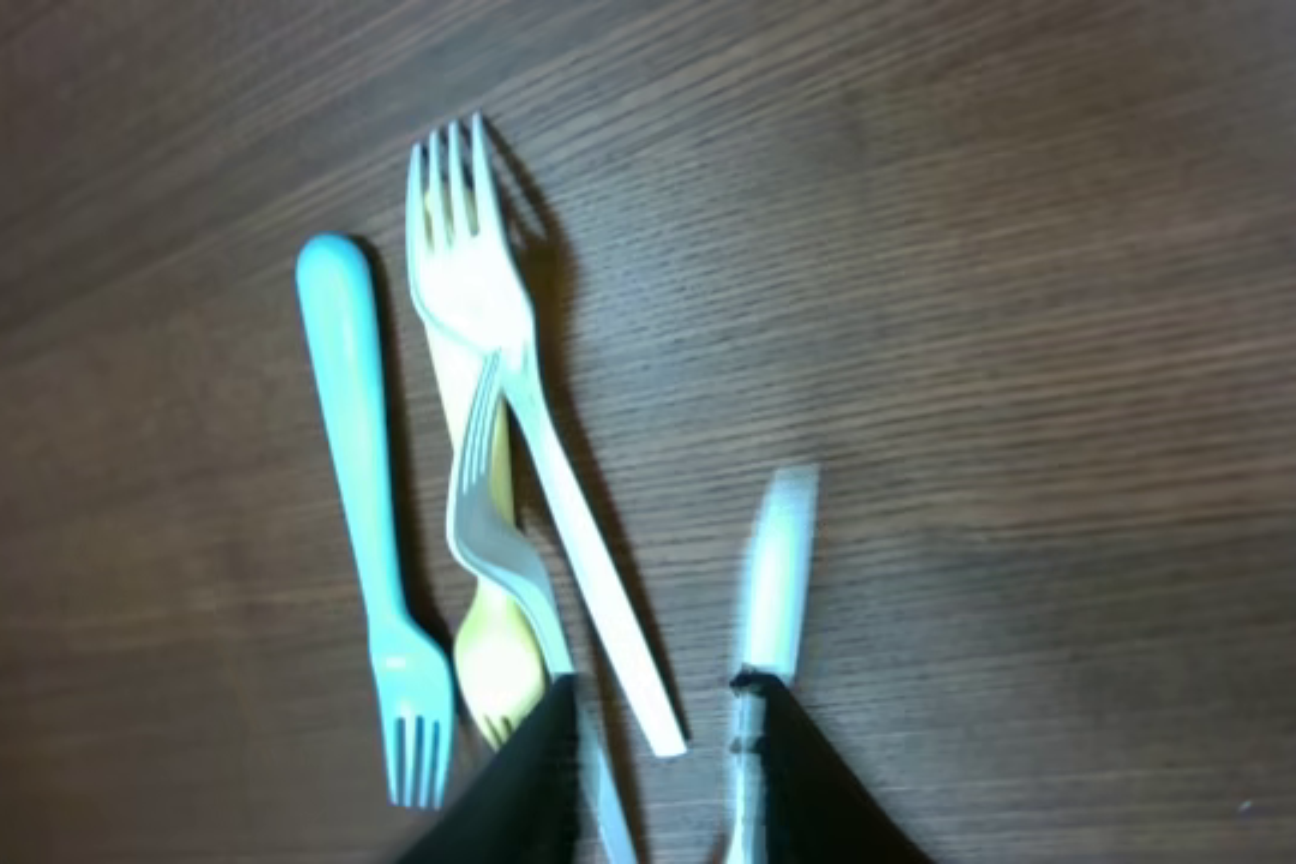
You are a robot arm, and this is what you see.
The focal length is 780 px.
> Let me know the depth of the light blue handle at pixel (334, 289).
around 19.7 cm
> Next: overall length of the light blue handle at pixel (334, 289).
around 10.2 cm
